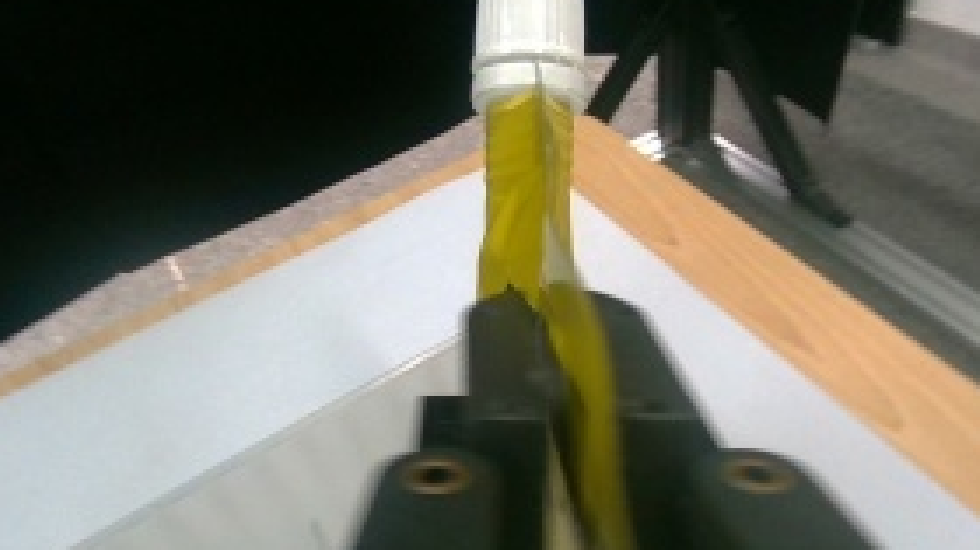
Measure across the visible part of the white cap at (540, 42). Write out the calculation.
Real size ≈ 1.7 cm
Endpoints: (477, 42), (582, 42)
Size in the image = 582 − 477 = 105 px
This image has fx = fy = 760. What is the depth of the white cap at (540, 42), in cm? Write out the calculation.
Distance from the camera = focal length × real size / size in the image = 760 × 1.7 / 105 = 12.3 cm
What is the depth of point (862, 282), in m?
1.207
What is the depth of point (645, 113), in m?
1.598
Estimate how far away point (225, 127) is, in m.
1.162
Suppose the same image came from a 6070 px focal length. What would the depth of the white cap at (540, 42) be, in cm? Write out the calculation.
Distance from the camera = focal length × real size / size in the image = 6070 × 1.7 / 105 = 98.3 cm
